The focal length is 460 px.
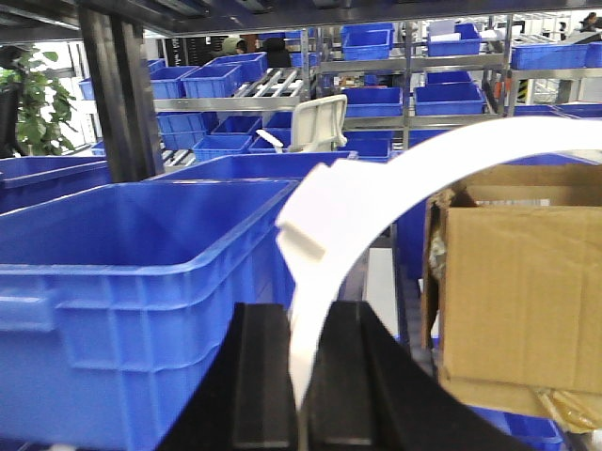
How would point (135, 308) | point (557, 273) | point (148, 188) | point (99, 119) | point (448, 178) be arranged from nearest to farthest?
point (448, 178) < point (135, 308) < point (557, 273) < point (148, 188) < point (99, 119)

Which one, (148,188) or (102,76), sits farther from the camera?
(102,76)

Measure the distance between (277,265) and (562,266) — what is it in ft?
1.039

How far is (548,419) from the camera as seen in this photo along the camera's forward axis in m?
0.412

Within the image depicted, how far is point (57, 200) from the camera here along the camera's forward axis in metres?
0.633

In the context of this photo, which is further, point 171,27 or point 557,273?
point 171,27

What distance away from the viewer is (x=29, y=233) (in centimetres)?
58.0

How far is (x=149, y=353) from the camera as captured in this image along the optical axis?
12.97 inches

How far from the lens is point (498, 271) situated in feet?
1.266

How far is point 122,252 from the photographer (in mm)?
765

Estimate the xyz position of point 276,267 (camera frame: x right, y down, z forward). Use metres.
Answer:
(-0.028, 0.070, 0.571)

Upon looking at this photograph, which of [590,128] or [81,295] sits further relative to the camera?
[81,295]

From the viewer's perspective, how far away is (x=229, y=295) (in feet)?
1.333

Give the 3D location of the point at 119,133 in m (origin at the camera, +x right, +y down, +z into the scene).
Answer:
(-0.340, -0.147, 0.891)

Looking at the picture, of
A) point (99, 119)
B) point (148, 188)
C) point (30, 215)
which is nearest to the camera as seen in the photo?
point (30, 215)

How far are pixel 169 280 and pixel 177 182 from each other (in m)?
0.433

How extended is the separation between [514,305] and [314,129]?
203.7 centimetres

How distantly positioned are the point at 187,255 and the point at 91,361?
40.9 cm

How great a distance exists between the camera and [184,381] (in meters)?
0.343

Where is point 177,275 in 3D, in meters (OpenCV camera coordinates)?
(-0.083, 0.044, 0.318)

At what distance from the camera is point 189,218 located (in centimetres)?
73.4

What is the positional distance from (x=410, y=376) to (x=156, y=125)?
0.936 m

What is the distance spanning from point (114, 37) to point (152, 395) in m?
0.751
